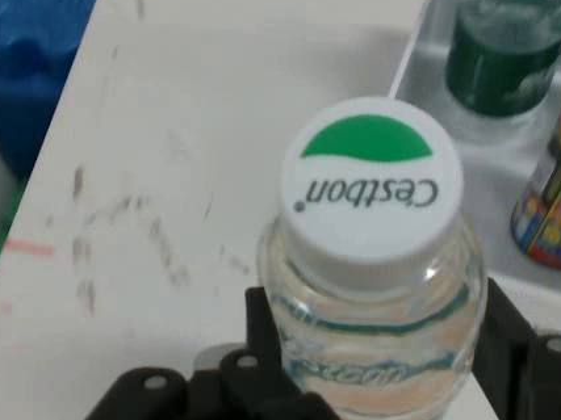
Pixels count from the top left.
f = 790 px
1. Does the point at [325, 176] or the point at [333, 46] sit farther from the camera?
1: the point at [325, 176] 2: the point at [333, 46]
2
2. For the point at [263, 12] and the point at [556, 253], which is farther from the camera?
1: the point at [556, 253] 2: the point at [263, 12]
2
3. whats closer to the camera the point at [229, 176] or the point at [536, 214]
1: the point at [229, 176] 2: the point at [536, 214]
2
4. how far away is the point at [239, 49] from the camera in this shot
1: 555 millimetres 2: 261 millimetres 3: 1179 millimetres 4: 123 millimetres
1
5. If you measured straight from the point at [263, 12] to the point at [229, 176] with a ruler, what would you get?
1: 138 millimetres 2: 239 millimetres
1
